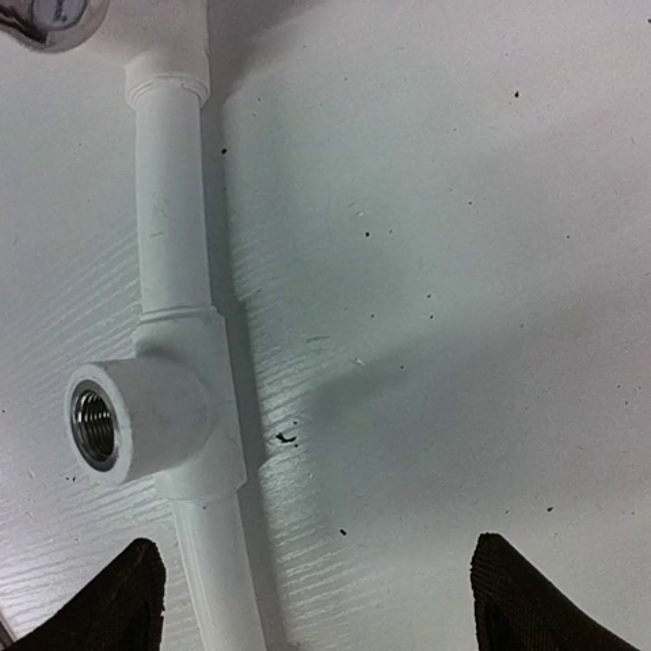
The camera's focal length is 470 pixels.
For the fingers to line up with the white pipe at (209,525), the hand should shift 0.04 meters left.
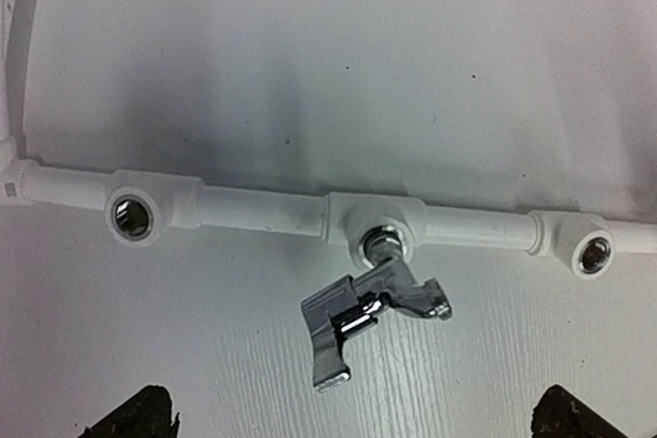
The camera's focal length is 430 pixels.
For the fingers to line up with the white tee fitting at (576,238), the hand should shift 0.15 meters right.
